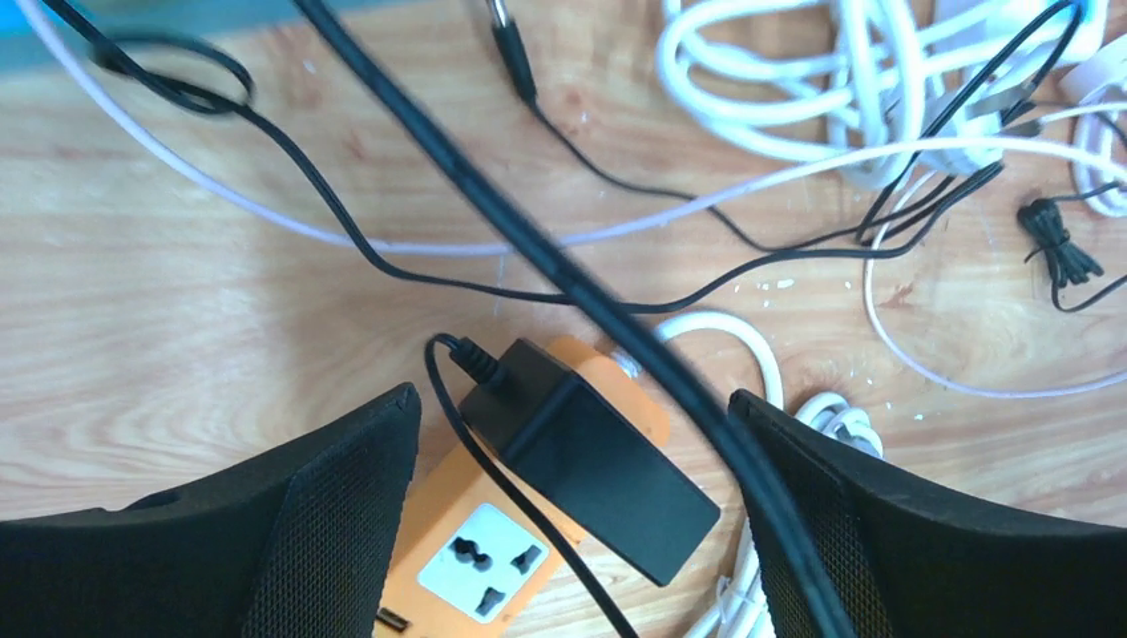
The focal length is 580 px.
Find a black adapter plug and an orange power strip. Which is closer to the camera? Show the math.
Black adapter plug: at (541, 418), depth ≈ 14.5 cm
Orange power strip: at (456, 491), depth ≈ 18.9 cm
Comparison: 14.5 < 18.9
Closer: black adapter plug
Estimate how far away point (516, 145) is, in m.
0.204
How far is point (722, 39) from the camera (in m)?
0.226
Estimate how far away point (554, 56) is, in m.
0.202
